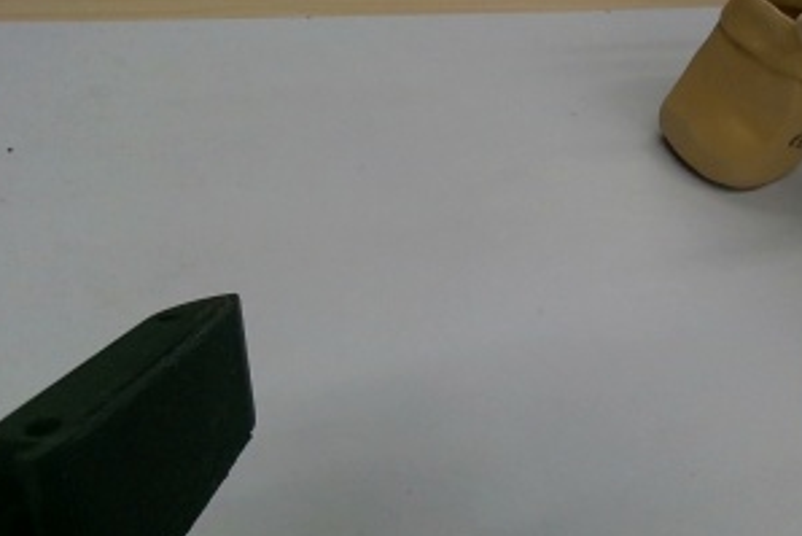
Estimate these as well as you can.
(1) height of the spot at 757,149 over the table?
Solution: 0.022 meters.
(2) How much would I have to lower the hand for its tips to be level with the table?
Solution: 0.080 meters.
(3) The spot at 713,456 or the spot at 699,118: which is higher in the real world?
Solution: The spot at 699,118.
